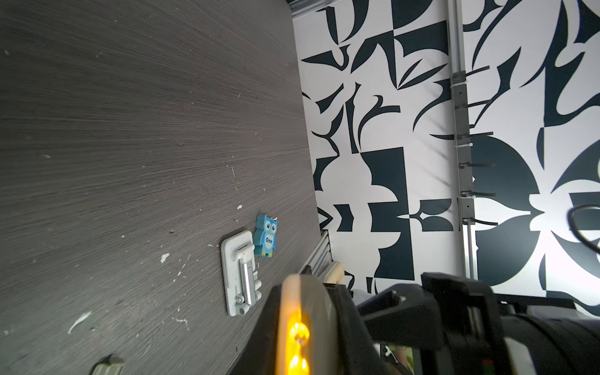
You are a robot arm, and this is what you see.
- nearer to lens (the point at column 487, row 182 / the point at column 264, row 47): the point at column 264, row 47
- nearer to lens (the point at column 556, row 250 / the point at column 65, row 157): the point at column 65, row 157
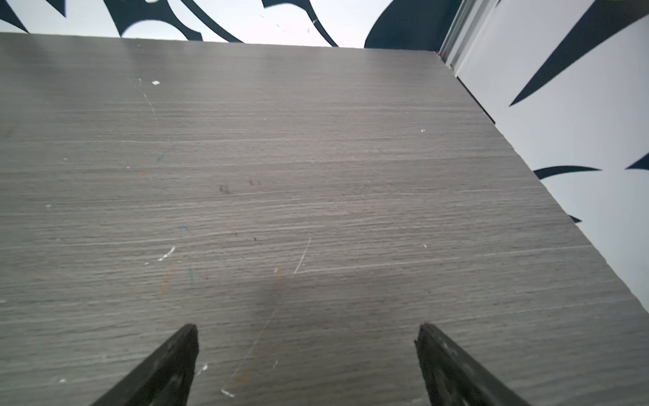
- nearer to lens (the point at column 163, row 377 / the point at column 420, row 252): the point at column 163, row 377
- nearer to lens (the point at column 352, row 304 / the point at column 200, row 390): the point at column 200, row 390
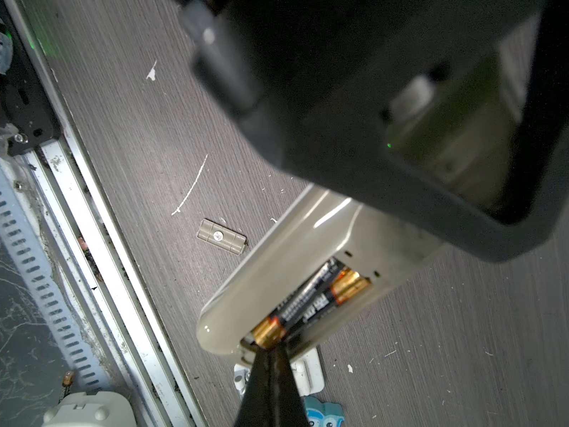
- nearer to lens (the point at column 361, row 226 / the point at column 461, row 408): the point at column 361, row 226
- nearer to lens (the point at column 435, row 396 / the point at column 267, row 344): the point at column 267, row 344
